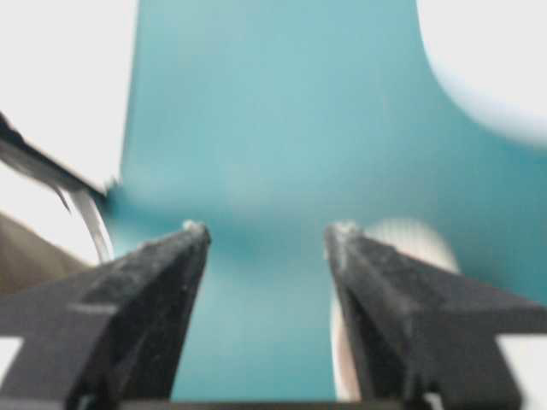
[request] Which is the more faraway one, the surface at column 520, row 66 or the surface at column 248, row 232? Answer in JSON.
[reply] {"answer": "surface at column 248, row 232"}
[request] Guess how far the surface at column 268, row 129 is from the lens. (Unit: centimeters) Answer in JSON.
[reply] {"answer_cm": 34.1}
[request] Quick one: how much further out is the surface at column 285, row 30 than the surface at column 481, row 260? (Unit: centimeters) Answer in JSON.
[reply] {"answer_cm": 9.8}
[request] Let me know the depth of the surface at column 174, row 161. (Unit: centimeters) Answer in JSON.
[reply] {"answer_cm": 37.1}
